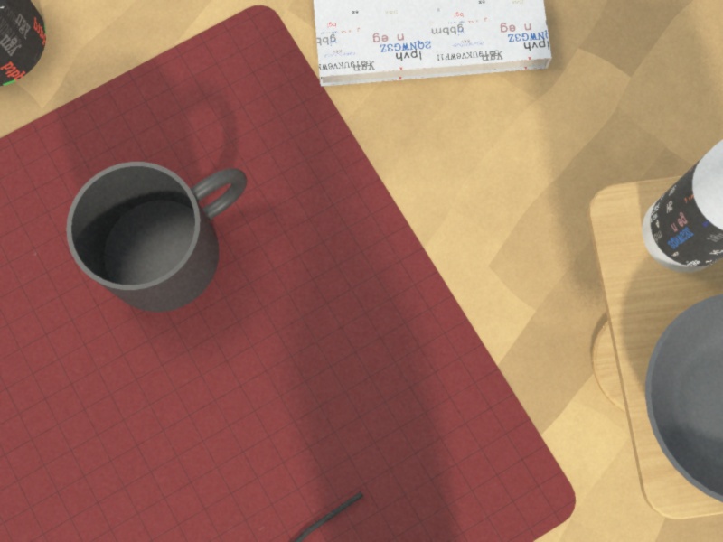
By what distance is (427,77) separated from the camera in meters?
0.660

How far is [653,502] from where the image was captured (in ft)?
1.556

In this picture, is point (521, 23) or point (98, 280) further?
point (521, 23)

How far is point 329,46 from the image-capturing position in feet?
2.129

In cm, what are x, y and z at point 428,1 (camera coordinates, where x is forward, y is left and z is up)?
(65.7, -5.0, 19.9)

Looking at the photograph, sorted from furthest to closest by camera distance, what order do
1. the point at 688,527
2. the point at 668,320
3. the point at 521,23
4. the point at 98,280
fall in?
the point at 521,23
the point at 688,527
the point at 98,280
the point at 668,320

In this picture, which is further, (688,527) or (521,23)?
(521,23)

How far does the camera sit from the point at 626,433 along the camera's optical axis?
60.4 centimetres

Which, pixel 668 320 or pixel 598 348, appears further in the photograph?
pixel 598 348

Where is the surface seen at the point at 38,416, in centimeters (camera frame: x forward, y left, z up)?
(60.7, 22.0, -9.9)

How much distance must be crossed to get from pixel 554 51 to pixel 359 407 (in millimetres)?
303

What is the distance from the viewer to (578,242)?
2.079 feet

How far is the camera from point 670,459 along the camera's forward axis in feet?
1.479

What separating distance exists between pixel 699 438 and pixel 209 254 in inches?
12.74

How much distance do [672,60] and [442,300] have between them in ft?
0.831

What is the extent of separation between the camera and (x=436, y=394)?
609mm

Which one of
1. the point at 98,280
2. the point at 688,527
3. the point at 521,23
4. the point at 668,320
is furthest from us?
the point at 521,23

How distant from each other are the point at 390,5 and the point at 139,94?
19.7cm

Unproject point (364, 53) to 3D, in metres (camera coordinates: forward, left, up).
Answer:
(0.648, -0.002, 0.158)

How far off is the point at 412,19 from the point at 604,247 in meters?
0.247

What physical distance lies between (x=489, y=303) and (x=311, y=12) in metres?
0.258

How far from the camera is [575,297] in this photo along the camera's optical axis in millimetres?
625

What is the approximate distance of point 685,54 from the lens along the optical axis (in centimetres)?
66.6
